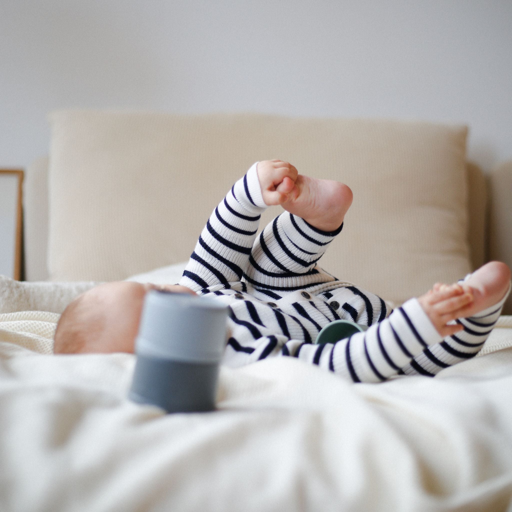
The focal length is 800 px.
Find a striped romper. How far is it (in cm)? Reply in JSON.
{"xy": [310, 299], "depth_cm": 99.3}
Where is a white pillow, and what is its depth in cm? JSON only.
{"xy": [201, 156], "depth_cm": 153.9}
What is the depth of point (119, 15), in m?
1.755
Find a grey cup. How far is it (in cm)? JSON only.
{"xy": [179, 352], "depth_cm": 68.0}
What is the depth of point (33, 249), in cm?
163.3
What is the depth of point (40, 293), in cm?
114.0
